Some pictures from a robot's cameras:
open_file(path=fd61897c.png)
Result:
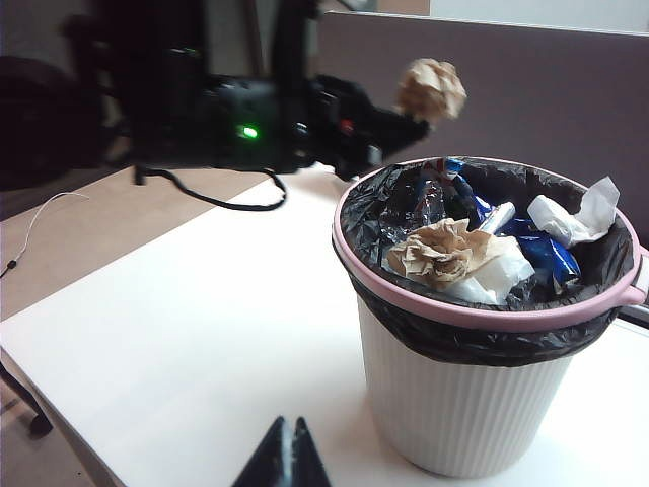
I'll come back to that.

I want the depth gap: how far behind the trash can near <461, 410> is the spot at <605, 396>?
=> ~153 millimetres
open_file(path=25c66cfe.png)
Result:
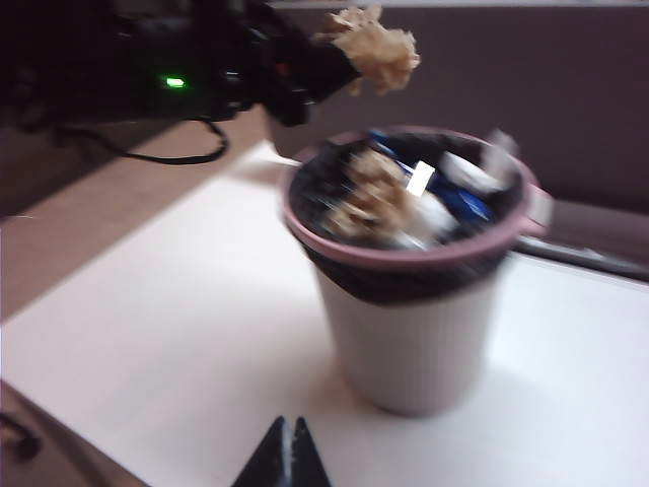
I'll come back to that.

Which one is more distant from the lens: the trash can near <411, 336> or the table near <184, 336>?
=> The table
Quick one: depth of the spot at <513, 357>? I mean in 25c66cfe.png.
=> ~595 millimetres
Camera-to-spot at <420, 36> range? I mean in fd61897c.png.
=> ~758 millimetres
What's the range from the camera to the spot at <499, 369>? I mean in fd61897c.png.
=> ~354 millimetres
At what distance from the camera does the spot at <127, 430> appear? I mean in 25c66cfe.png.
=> ~573 millimetres
